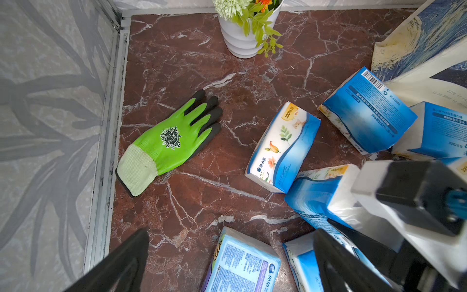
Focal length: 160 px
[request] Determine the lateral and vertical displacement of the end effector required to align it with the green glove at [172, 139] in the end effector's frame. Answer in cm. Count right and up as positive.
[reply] (-12.2, -5.1)
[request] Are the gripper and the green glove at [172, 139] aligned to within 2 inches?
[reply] no
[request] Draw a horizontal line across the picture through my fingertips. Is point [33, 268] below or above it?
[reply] below
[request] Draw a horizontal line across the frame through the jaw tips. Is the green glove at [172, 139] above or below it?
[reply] above
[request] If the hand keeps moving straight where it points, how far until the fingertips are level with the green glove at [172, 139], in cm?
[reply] 23.9
